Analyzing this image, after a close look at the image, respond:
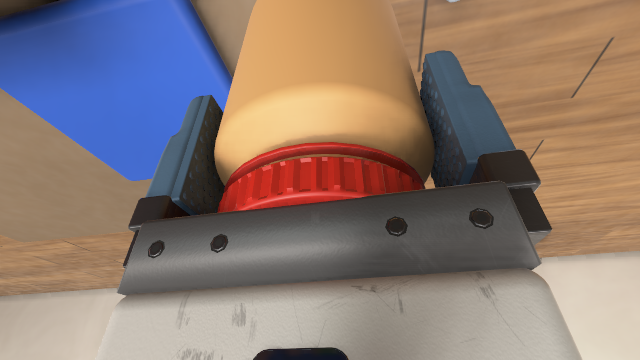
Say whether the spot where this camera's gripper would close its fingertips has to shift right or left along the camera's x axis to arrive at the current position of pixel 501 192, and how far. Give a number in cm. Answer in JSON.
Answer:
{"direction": "right", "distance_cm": 4.0}

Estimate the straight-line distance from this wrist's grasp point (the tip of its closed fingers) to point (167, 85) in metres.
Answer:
0.46

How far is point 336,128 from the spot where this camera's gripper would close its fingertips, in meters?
0.05

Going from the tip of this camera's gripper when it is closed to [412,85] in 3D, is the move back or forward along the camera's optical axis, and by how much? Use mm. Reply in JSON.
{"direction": "back", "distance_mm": 25}

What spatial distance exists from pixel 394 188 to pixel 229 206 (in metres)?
0.05

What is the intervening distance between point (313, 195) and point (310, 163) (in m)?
0.01

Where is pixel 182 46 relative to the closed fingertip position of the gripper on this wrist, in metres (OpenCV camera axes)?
(-0.210, -0.171, 0.298)

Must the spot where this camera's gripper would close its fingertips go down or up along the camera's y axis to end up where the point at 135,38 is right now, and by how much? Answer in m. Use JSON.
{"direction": "up", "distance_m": 0.178}

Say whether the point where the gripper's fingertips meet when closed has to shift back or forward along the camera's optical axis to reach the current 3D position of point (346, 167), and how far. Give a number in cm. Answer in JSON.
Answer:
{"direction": "back", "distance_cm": 5.4}

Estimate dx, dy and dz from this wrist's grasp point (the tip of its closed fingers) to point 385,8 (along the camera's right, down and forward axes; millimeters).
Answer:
(30, -46, 0)

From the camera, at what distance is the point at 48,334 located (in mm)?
1747

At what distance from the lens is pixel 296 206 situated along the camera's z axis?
0.07 metres

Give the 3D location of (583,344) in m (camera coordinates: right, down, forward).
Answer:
(1.146, 0.716, 1.215)

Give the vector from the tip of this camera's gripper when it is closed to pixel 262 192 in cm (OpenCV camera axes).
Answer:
(-1.6, 3.5, -5.4)

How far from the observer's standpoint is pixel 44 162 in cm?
71.2

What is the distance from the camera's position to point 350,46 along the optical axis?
3.67 inches

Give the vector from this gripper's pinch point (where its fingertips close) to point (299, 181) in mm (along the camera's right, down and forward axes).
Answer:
(-6, 32, -56)

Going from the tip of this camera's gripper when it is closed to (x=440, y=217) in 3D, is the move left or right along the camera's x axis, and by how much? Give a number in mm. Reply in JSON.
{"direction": "right", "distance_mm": 26}

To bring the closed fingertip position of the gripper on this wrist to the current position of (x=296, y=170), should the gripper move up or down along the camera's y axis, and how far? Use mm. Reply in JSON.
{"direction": "down", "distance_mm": 30}
